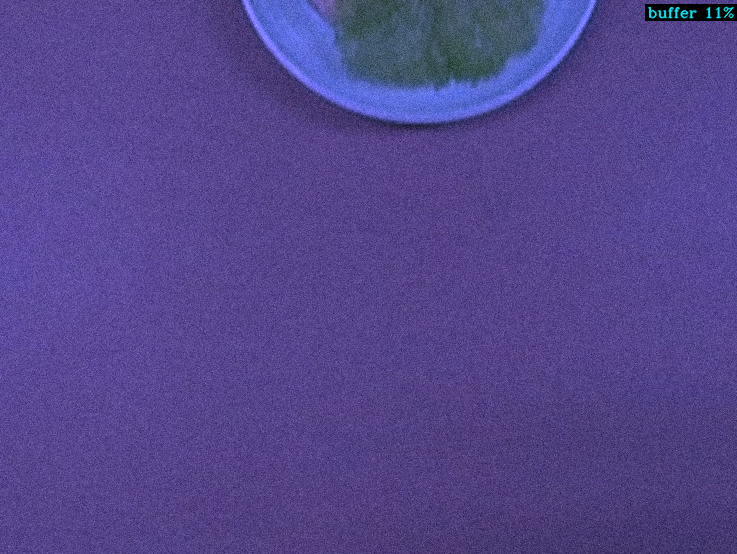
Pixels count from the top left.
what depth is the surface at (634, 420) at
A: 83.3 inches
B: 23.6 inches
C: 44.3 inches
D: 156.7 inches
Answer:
B: 23.6 inches
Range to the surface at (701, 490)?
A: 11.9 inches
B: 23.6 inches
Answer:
B: 23.6 inches
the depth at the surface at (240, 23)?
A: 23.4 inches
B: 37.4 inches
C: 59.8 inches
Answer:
A: 23.4 inches
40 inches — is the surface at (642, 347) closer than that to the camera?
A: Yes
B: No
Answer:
A: Yes
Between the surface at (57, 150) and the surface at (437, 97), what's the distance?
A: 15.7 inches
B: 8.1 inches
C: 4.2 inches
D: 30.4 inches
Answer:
B: 8.1 inches
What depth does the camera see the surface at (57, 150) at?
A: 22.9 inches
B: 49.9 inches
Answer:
A: 22.9 inches
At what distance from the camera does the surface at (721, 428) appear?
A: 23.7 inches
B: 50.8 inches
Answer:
A: 23.7 inches
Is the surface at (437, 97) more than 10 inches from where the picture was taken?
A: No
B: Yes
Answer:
B: Yes
